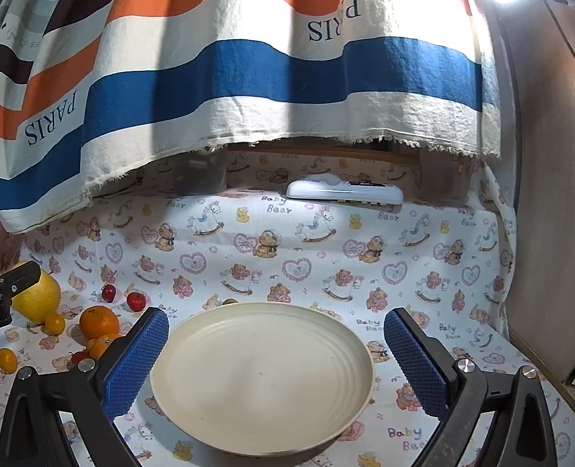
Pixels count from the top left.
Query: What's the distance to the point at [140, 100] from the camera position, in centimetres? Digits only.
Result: 22.1
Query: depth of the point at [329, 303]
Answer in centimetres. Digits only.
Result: 32.8
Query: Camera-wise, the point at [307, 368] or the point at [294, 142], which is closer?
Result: point at [307, 368]
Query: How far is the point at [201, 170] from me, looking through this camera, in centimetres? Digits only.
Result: 32.0
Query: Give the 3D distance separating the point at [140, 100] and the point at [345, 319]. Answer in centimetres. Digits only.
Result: 35.3
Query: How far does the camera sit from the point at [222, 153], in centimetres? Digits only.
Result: 33.2
